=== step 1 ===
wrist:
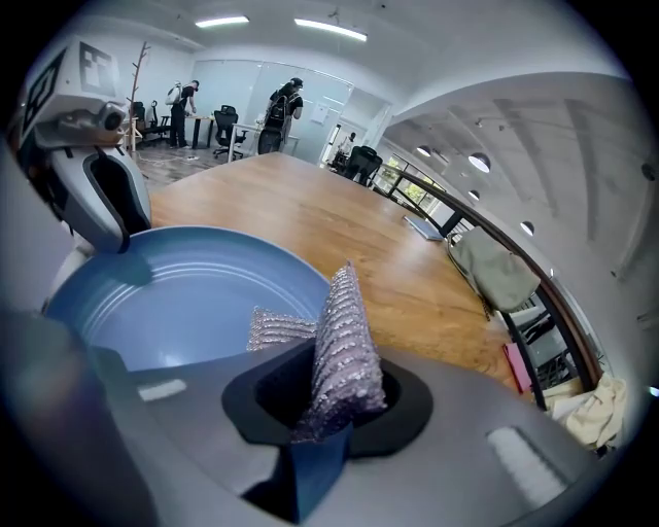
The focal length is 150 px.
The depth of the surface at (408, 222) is 0.585 m.
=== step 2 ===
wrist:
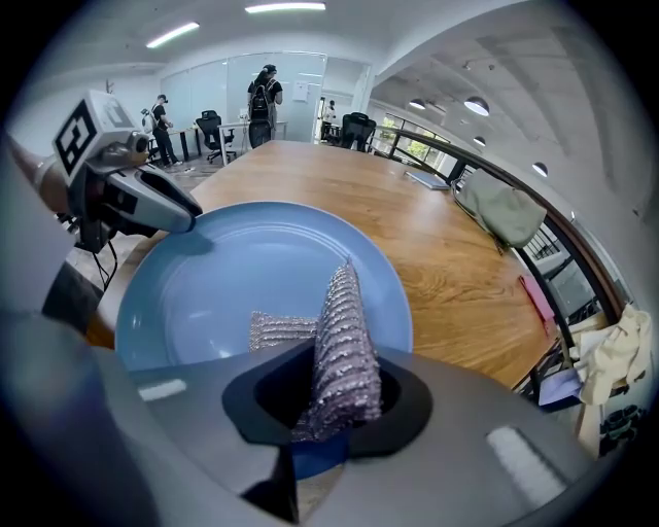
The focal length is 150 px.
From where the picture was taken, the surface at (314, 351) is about 0.091 m away.
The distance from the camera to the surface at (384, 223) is 0.264 m.
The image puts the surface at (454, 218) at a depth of 0.376 m.
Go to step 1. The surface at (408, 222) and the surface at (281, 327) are 0.628 m apart.
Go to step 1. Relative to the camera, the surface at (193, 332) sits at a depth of 0.085 m.
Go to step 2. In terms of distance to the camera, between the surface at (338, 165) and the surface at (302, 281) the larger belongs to the surface at (338, 165).
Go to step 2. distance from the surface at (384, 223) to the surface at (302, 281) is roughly 0.187 m
